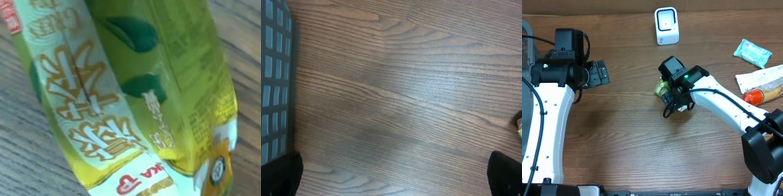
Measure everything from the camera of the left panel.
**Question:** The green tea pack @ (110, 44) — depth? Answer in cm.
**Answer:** 9.6 cm

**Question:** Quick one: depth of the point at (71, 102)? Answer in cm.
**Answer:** 10.7 cm

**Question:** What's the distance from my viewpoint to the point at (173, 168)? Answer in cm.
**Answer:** 10.9 cm

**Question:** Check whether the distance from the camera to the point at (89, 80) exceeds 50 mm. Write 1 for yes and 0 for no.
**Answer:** 1

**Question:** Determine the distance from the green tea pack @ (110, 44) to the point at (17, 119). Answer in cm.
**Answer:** 8.0 cm

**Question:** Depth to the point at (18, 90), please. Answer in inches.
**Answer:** 6.1 in

